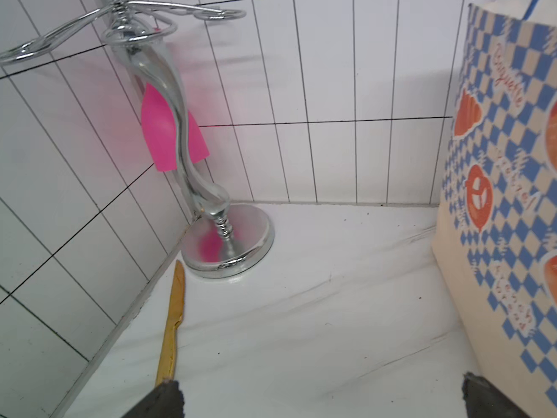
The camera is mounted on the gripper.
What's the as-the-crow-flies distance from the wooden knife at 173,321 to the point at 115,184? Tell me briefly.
Somewhere around 22.4 cm.
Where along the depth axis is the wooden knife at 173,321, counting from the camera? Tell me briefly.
That's 38.0 cm.
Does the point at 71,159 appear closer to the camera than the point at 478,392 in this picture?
no
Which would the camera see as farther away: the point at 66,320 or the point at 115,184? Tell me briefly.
Farther: the point at 115,184
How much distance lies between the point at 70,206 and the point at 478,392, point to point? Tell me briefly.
Straight line: 47.5 cm.
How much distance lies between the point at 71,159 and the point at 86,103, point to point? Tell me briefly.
About 7.9 cm, straight-line.
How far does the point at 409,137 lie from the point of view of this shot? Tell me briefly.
It's 43.5 cm away.
